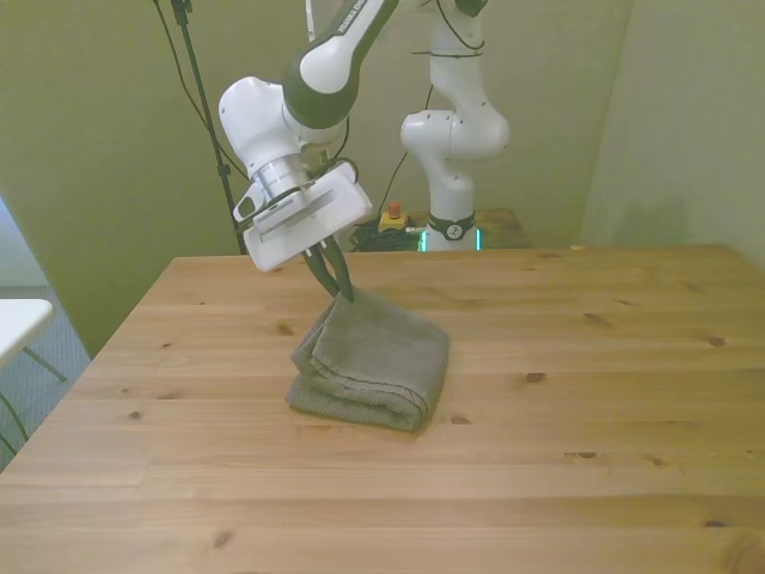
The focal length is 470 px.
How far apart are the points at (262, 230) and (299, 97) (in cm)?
20.3
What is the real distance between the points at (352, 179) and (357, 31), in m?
0.194
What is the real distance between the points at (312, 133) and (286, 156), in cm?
4.9
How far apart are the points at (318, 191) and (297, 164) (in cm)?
4.9
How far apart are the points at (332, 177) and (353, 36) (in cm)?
18.5
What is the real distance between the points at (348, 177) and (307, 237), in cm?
10.4
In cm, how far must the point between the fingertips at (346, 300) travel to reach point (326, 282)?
4.0
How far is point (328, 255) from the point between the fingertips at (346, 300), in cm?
7.4
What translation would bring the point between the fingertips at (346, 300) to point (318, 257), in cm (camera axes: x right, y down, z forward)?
-4.0, -6.4, -1.2
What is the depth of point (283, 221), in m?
0.694
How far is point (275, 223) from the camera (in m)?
0.698
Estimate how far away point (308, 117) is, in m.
0.612
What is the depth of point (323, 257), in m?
0.693
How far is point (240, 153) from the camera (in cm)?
66.9
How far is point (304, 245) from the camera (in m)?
0.691
